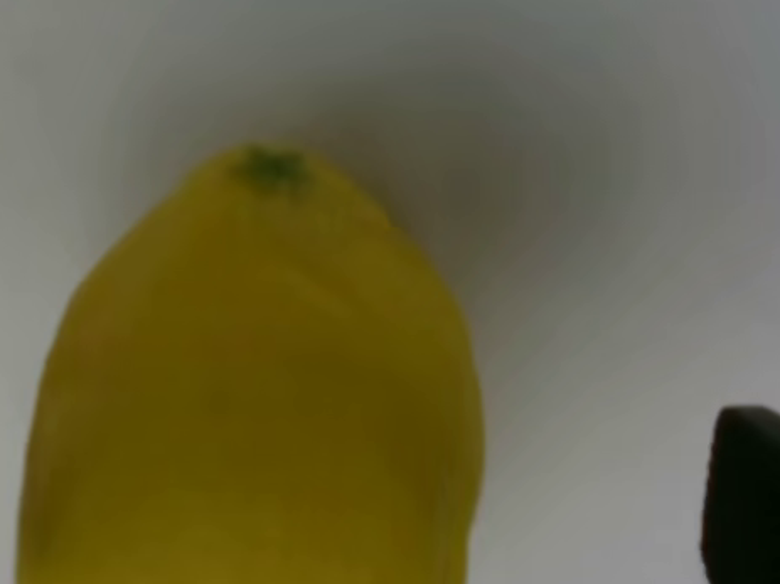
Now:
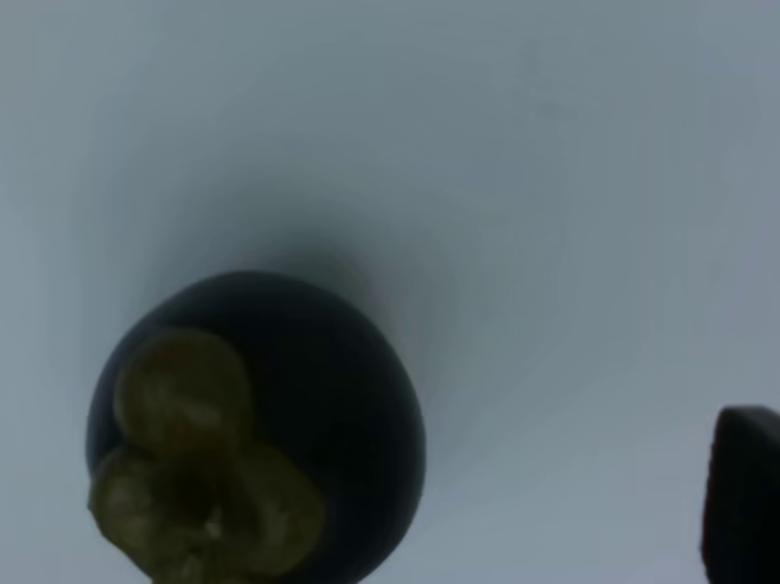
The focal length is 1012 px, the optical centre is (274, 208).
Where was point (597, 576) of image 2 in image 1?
out of view
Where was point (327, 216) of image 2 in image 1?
out of view
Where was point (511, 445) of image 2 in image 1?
out of view
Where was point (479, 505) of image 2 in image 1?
out of view
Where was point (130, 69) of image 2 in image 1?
out of view
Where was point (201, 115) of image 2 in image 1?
out of view
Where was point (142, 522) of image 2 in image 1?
out of view
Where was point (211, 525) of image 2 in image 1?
out of view
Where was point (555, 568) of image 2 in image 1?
out of view
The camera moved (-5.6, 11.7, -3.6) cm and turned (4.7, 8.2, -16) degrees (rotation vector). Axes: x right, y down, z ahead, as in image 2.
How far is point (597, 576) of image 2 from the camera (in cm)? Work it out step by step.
Same point in image 1: out of view, so can't triangulate
Depth ≈ 23.1 cm
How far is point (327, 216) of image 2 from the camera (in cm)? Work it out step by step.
Same point in image 1: out of view, so can't triangulate
Depth ≈ 21.6 cm
